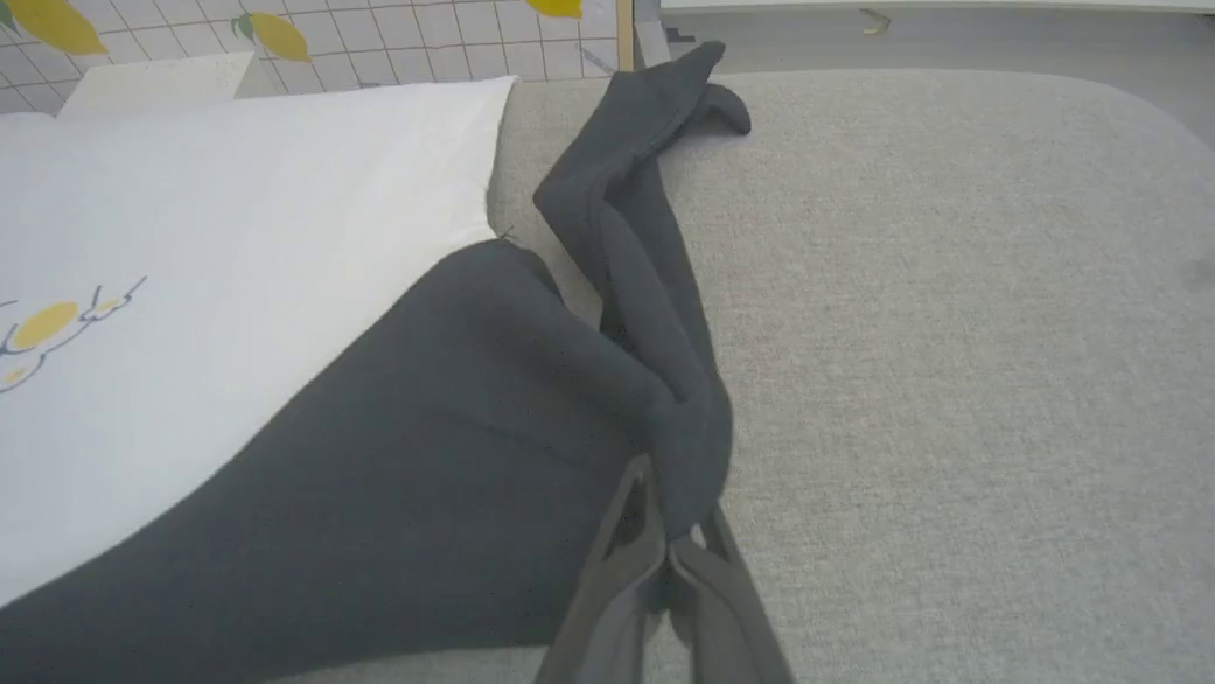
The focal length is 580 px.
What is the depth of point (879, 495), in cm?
18.5
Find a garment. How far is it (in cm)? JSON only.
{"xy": [382, 538], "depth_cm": 16.3}
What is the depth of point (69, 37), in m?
0.66
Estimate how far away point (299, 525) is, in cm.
16.1
